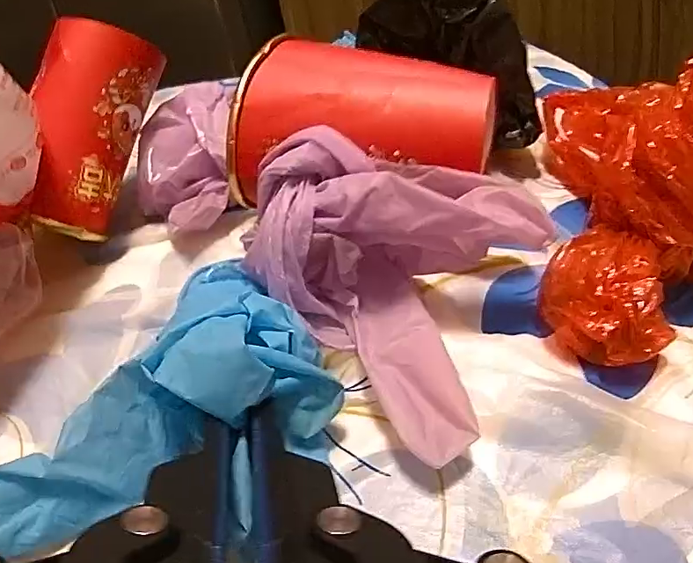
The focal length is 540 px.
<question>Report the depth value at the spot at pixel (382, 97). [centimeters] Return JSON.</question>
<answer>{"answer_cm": 16.5}</answer>
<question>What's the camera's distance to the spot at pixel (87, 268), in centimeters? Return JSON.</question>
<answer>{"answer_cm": 20.2}</answer>
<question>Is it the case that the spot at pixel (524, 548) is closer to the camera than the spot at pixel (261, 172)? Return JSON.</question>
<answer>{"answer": true}</answer>
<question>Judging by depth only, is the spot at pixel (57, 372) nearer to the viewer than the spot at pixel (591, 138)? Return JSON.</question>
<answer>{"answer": true}</answer>
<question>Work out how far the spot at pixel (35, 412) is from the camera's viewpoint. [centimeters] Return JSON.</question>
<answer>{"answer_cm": 14.6}</answer>
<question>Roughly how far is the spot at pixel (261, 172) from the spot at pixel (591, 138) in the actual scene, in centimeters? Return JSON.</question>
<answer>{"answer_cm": 13.7}</answer>
